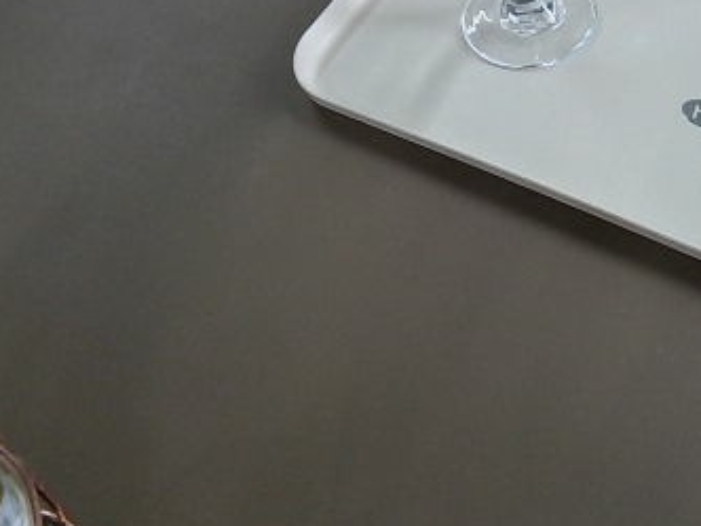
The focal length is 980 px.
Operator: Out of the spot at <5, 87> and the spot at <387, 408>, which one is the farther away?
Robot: the spot at <5, 87>
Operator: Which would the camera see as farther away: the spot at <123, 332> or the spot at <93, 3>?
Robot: the spot at <93, 3>
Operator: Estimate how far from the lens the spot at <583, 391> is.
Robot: 38.7 centimetres
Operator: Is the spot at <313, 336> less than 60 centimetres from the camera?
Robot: yep
